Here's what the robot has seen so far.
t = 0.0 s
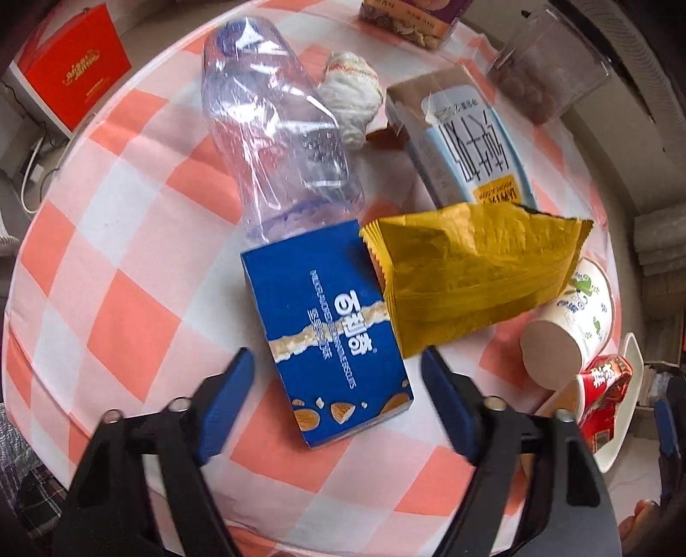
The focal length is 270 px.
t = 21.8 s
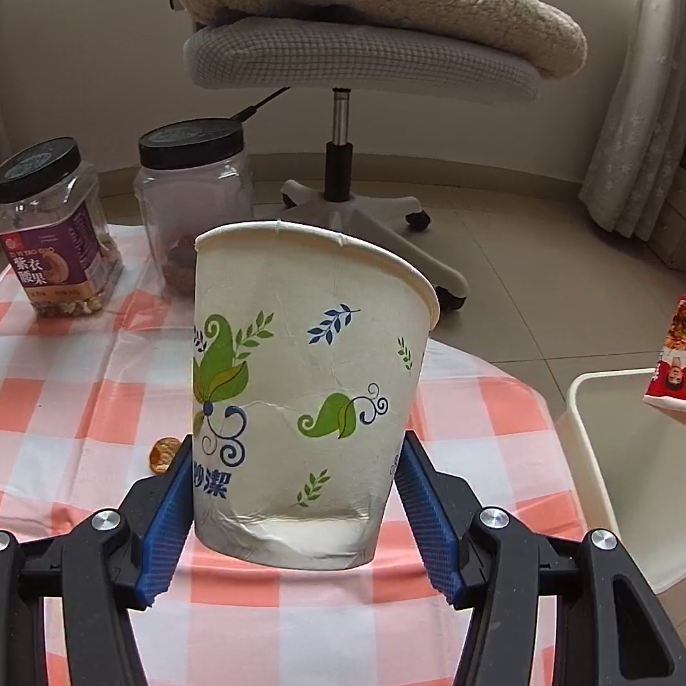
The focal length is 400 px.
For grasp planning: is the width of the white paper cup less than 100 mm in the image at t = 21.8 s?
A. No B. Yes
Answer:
B
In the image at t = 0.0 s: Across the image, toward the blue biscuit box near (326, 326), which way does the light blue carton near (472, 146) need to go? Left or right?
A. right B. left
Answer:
B
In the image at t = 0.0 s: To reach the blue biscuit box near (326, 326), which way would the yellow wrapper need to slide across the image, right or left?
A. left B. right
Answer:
A
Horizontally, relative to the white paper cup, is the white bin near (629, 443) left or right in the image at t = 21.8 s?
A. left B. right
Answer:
B
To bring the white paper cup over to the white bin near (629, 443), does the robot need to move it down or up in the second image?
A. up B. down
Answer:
B
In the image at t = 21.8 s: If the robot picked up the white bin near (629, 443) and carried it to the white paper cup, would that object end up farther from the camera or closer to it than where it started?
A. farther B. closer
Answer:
B
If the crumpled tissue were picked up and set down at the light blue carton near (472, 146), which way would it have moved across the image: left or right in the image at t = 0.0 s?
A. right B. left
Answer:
A
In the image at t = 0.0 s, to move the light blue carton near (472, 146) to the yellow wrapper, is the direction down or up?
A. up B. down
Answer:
B
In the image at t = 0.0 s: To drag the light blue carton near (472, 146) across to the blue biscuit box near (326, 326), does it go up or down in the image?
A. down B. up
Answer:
A
